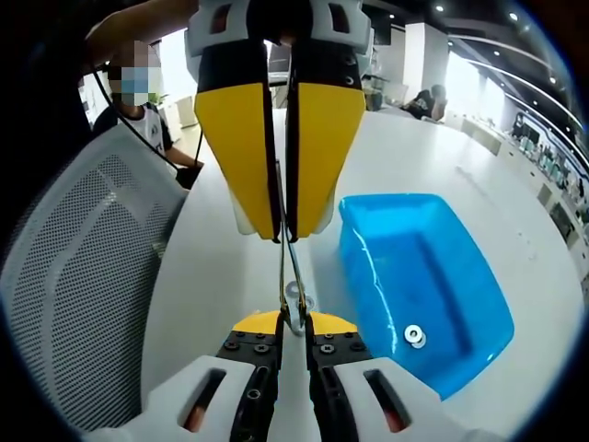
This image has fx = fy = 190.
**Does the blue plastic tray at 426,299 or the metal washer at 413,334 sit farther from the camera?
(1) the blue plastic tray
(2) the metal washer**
1

